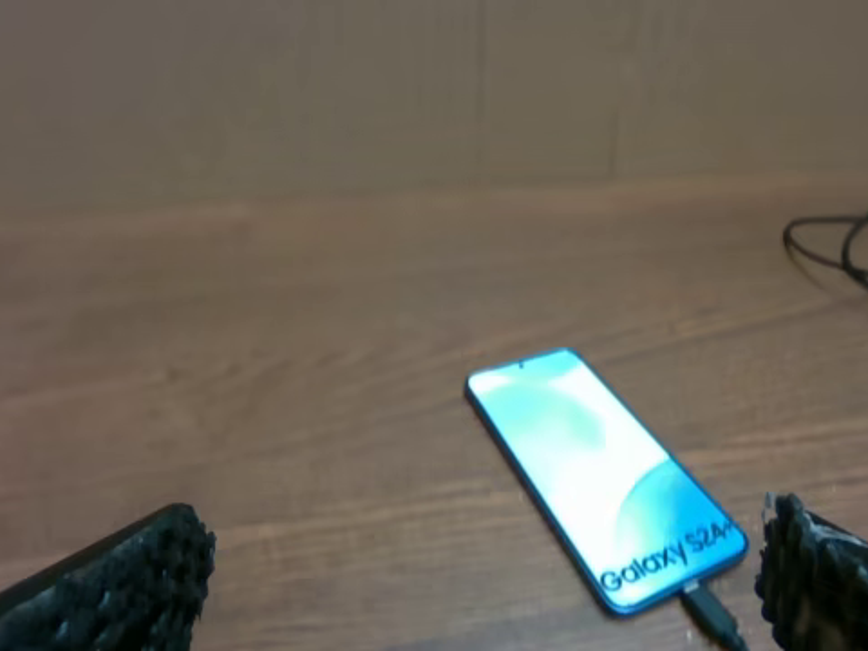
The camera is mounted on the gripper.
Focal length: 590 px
Expressed in the hand's own frame, the displacement to the phone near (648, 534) is 2.8 inches to the right, 4.9 inches down and 4.8 inches forward.
